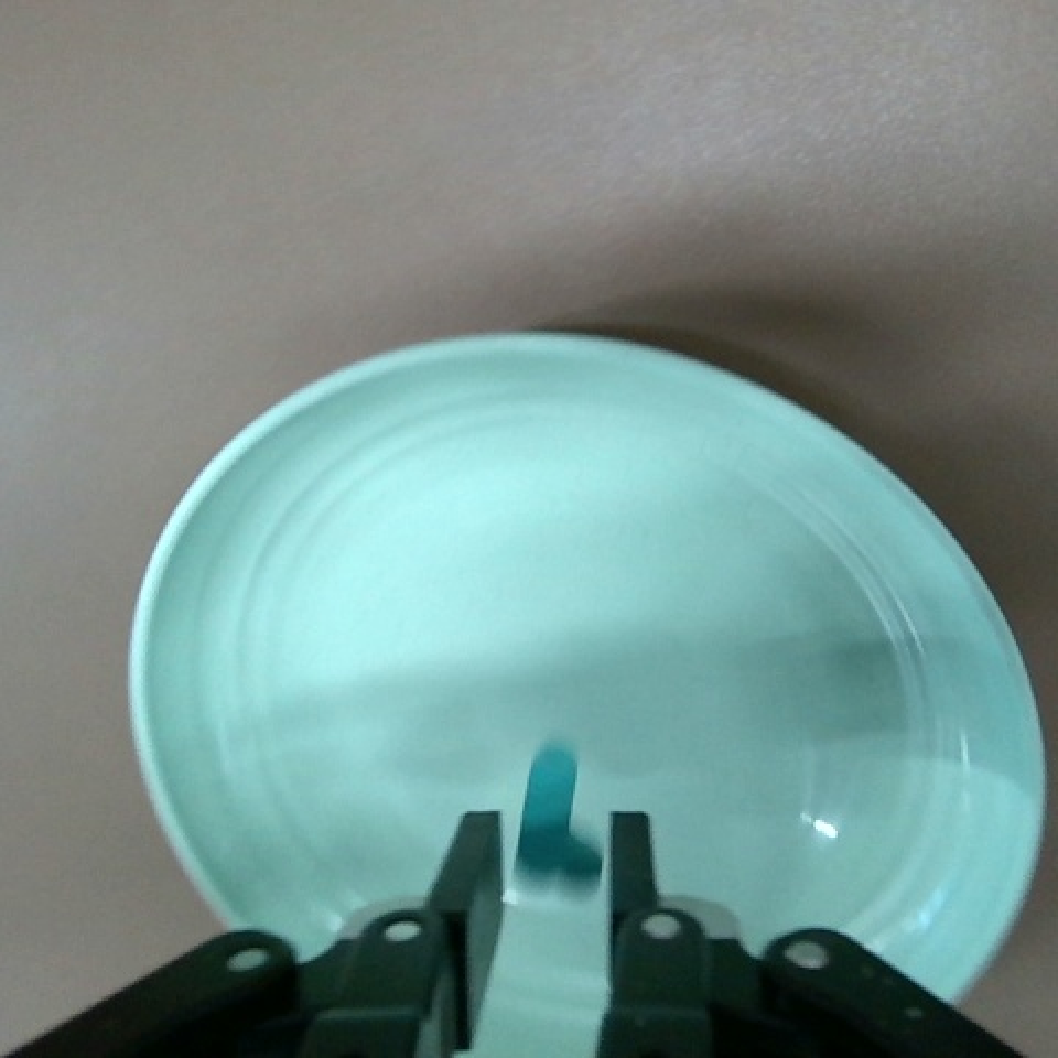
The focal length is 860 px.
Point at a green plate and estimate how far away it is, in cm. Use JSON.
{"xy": [483, 549], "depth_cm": 18.1}
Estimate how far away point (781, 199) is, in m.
0.16
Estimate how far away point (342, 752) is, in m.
0.20
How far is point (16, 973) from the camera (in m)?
0.27
